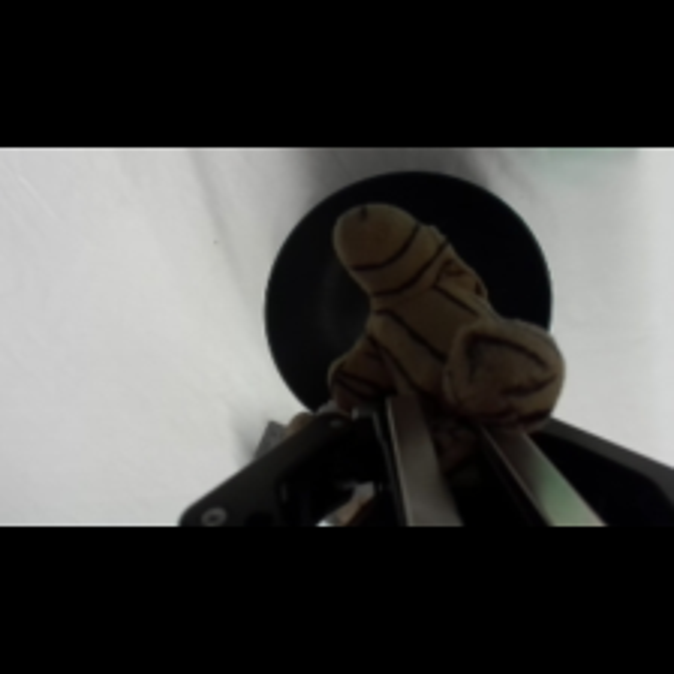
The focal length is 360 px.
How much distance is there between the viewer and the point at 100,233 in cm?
28.6

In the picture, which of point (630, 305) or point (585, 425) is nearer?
point (630, 305)

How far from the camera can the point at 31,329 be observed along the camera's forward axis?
31.6 cm

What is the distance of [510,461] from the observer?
0.280 ft

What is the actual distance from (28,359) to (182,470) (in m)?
0.17

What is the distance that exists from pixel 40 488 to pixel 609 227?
55.7 centimetres

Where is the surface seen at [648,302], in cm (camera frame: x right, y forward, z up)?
(22.8, 26.7, 2.9)

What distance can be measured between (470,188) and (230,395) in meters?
0.25

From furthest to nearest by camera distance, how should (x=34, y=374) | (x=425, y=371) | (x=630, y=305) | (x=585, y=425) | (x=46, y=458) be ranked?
(x=46, y=458) > (x=34, y=374) > (x=585, y=425) > (x=630, y=305) > (x=425, y=371)

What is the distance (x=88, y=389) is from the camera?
1.087 ft

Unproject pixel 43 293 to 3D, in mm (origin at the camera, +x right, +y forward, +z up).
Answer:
(-247, 305, 41)

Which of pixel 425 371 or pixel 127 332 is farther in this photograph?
pixel 127 332

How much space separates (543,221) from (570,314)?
2.90 inches

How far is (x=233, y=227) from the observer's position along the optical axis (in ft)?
0.91

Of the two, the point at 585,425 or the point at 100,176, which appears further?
the point at 585,425

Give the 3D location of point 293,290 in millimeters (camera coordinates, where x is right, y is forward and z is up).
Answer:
(-31, 248, 35)

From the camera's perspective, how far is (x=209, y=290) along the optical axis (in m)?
0.29

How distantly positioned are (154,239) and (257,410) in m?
0.16

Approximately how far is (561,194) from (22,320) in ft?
1.44

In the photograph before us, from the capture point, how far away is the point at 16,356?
0.33m

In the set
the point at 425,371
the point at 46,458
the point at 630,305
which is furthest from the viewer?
the point at 46,458

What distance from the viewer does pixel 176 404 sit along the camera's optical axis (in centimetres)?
32.9

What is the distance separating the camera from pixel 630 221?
251 millimetres
